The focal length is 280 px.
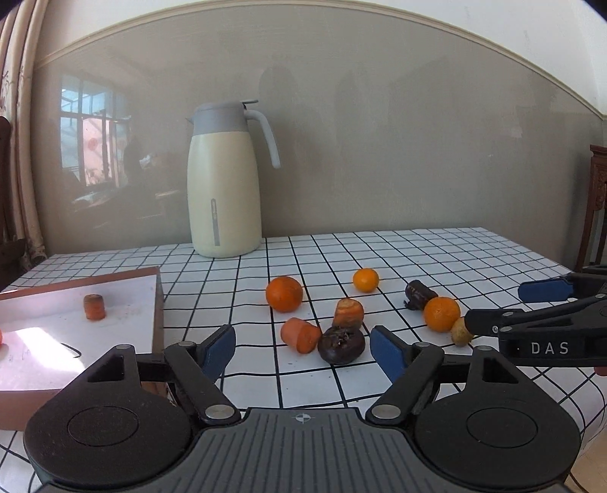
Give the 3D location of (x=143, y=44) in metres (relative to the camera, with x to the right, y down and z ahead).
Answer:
(-0.356, -0.486, 0.415)

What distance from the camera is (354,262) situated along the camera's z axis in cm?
44.6

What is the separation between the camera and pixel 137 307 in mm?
308

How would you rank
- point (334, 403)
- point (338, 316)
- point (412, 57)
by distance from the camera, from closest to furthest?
point (334, 403) < point (338, 316) < point (412, 57)

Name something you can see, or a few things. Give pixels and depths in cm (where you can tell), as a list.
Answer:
- glossy beige wall panel (417, 132): 56.8 cm
- multi-pane window (90, 128)

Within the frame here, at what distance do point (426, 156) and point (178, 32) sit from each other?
63.9cm

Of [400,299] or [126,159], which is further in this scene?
[126,159]

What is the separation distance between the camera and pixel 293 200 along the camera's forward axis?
1.931ft

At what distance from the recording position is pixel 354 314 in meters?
0.270

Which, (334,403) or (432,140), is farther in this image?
(432,140)

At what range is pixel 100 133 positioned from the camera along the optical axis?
0.472 metres

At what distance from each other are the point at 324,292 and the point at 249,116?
31.7 cm

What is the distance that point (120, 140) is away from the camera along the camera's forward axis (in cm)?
48.8

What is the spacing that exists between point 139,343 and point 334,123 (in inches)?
20.90

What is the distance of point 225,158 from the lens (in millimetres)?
422

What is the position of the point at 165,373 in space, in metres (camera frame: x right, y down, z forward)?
(-0.047, 0.038, 0.083)

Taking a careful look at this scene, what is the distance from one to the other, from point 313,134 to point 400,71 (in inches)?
10.44

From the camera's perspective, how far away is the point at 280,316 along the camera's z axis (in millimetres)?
306
